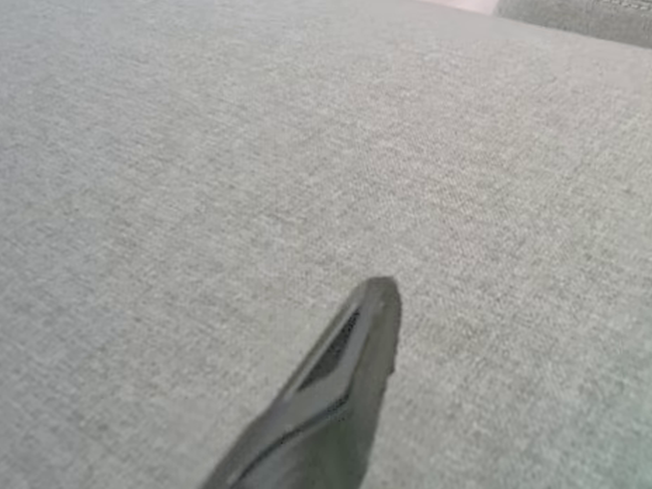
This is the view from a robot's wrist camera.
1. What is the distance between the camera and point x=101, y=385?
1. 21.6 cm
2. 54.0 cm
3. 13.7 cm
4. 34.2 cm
3.
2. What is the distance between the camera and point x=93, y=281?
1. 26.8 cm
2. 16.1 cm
2.
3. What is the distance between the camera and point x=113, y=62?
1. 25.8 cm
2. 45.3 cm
1.
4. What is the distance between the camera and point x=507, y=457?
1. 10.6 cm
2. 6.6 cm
1.
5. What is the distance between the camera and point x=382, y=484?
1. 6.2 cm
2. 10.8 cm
2.
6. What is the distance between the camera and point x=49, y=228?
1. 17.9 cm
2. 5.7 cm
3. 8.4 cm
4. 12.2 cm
1.
